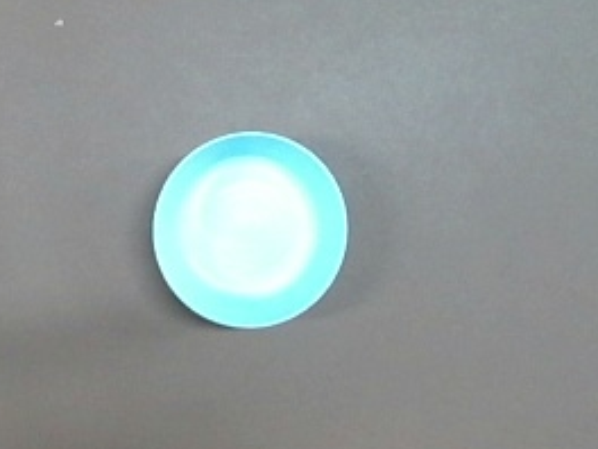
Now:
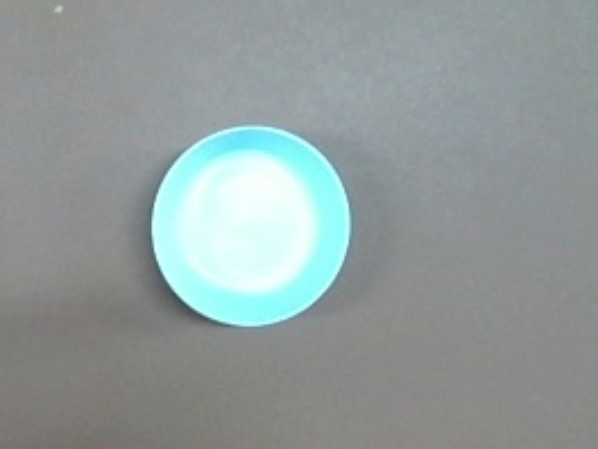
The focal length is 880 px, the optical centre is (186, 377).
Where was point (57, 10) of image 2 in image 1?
[58, 23]
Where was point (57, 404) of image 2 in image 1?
[64, 409]
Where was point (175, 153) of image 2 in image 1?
[175, 160]
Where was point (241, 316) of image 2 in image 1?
[243, 318]
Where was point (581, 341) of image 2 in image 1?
[582, 339]
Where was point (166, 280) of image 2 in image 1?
[169, 285]
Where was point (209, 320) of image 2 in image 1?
[213, 324]
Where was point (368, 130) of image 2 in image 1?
[365, 134]
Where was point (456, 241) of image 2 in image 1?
[455, 242]
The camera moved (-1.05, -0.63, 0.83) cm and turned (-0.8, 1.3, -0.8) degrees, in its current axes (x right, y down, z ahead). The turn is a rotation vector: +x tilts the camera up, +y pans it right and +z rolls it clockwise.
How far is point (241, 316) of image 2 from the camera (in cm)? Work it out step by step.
Match in image 1: (243, 318)
Lens distortion: small
Without the rotation = (243, 318) rotated by (0.8, -1.3, 0.8) degrees = (224, 306)
Disparity in x = 224 - 241 = -17 px
Pixels from centre = 224 - 186 = 38 px
Depth = (focal length × move right - pixels from centre × move ahead) / disparity = (880 × (-1.05) - 38 × 0.83) / (-17) = (-924 - 31.54) / (-17) = -955.54 / (-17) = 56.2 cm
